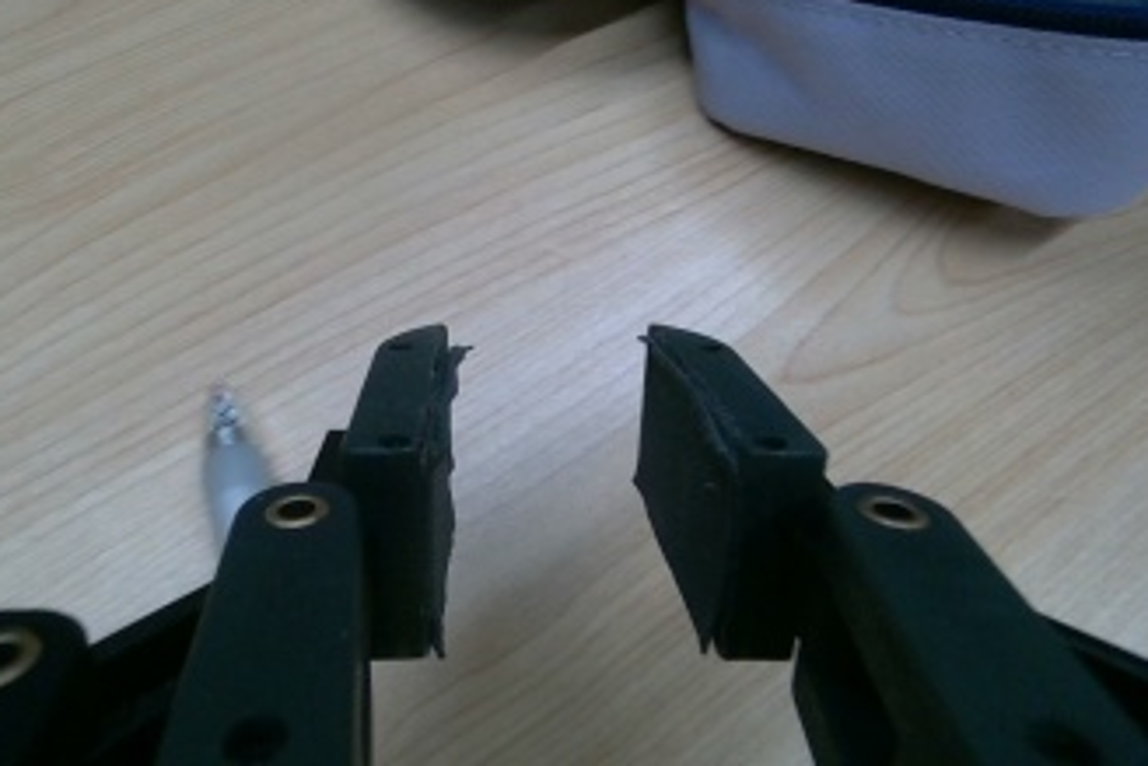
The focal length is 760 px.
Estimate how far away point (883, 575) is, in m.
0.061
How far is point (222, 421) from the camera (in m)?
0.149
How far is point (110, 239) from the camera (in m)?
0.179
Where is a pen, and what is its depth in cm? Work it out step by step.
Position in the image: (239, 477)
Edges: (204, 466), (264, 466)
Span in the image = 264 - 204 = 60 px
True span ≈ 1.1 cm
Depth = focal length · true span / span in the image = 760 · 1.1 / 60 = 13.9 cm
